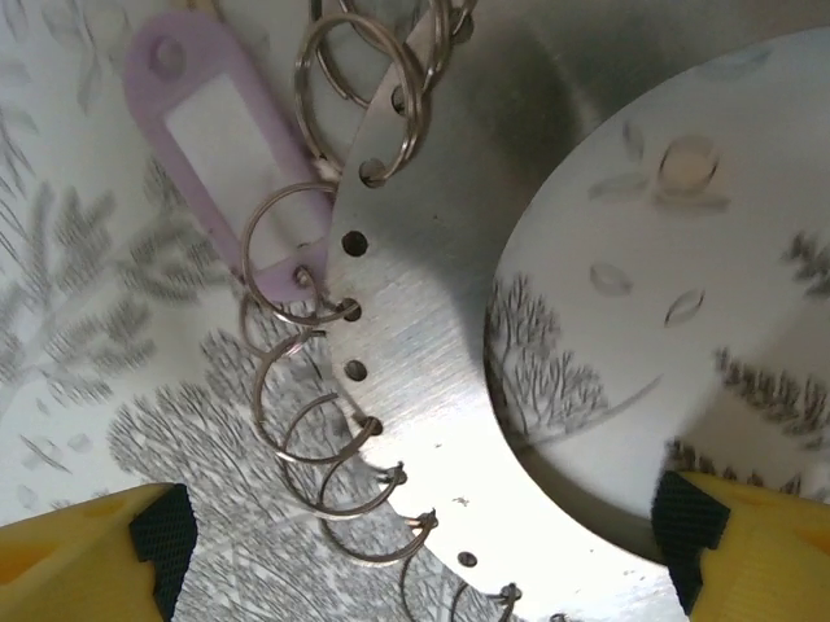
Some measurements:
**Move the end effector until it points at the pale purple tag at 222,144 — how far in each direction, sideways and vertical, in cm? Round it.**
That's 3 cm left and 6 cm up.

